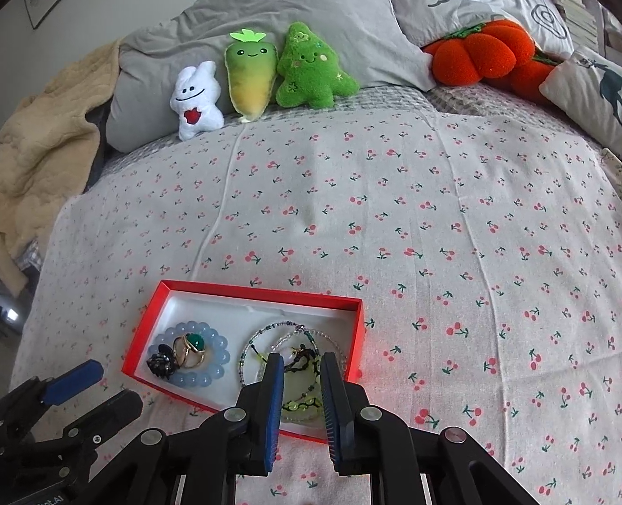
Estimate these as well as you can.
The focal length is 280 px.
Quick one: the spot at (x=321, y=438) nearer the lens than the spot at (x=214, y=221)? (yes/no)
=> yes
is the spot at (x=311, y=61) behind the spot at (x=253, y=503) depth-wise
(yes/no)
=> yes
Find the depth of the spot at (x=248, y=193). Use mm.
=> 349
depth of the spot at (x=337, y=486)
Use mm.
=> 134
How far away does the spot at (x=209, y=105) sit from the point where this was shot? Use mm.
=> 514
In the actual world, the spot at (x=209, y=105) is how far from the spot at (x=214, y=221)? Use mm.
=> 349
Give me the direct distance from the spot at (x=253, y=503) to the spot at (x=337, y=486). Use mm.
=> 64
How far is the spot at (x=311, y=61) away from the spot at (x=248, y=193)? Use mm.
=> 321
